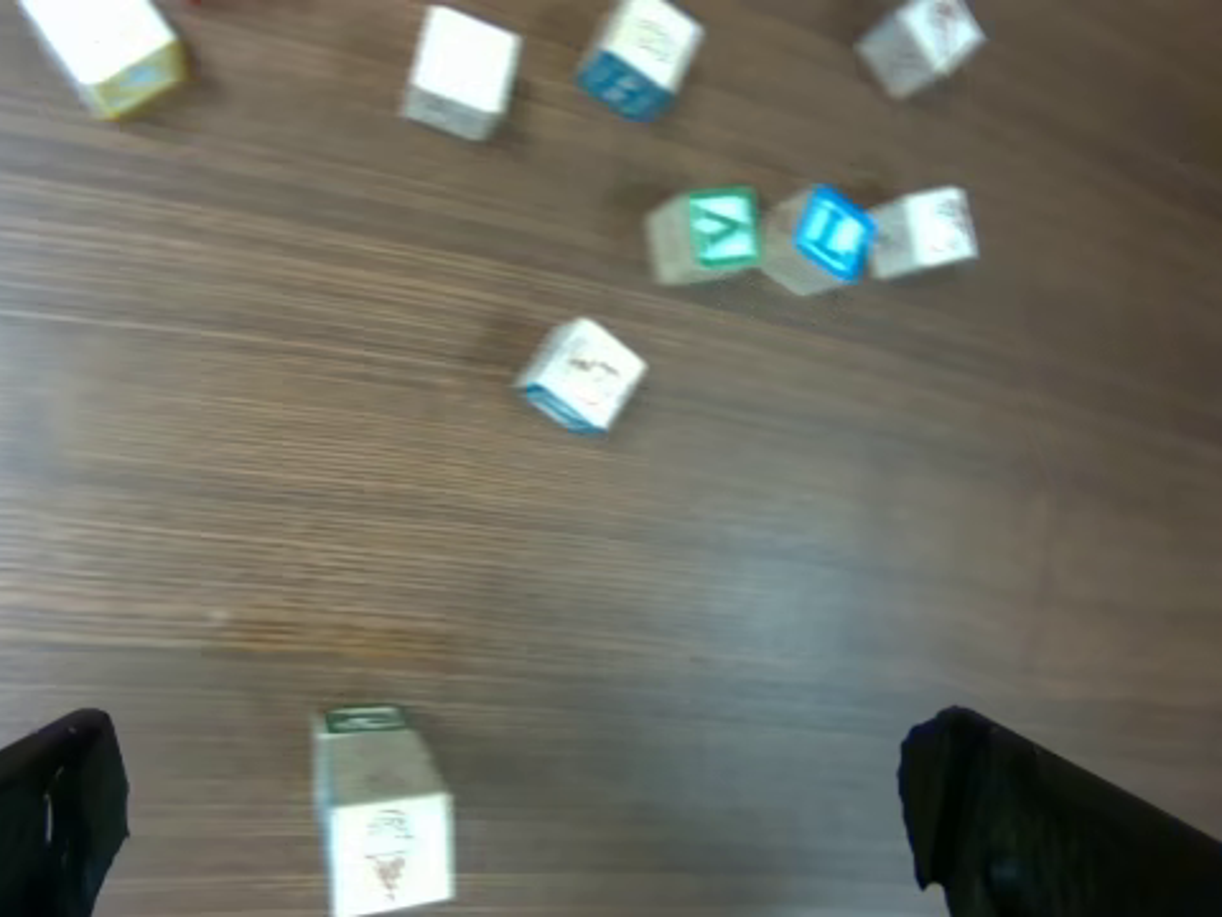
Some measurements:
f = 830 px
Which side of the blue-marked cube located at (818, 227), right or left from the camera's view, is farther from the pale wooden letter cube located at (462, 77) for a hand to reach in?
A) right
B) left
A
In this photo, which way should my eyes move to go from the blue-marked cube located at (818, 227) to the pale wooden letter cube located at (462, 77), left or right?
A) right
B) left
B
